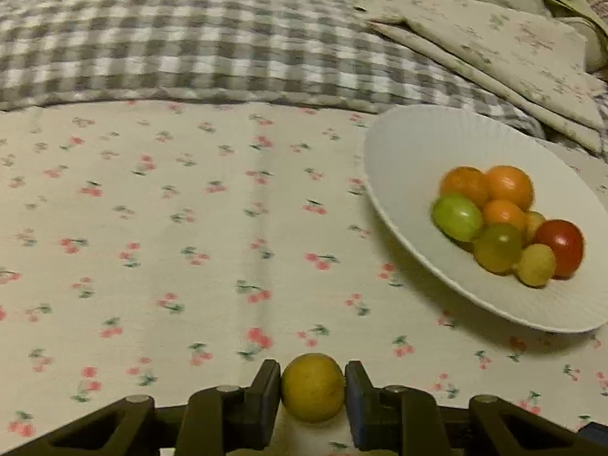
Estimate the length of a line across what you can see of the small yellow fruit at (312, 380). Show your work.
True size: about 2.5 cm
Endpoints: (312, 353), (312, 422)
Size in pixels = 422 - 353 = 69 px
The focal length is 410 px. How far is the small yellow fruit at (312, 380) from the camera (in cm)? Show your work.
Depth = focal length * true size / size in pixels = 410 * 2.5 / 69 = 14.9 cm
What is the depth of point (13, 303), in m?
0.19
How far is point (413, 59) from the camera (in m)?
0.36
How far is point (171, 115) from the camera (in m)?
0.30
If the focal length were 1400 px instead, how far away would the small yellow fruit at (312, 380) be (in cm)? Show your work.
Depth = focal length * true size / size in pixels = 1400 * 2.5 / 69 = 50.7 cm
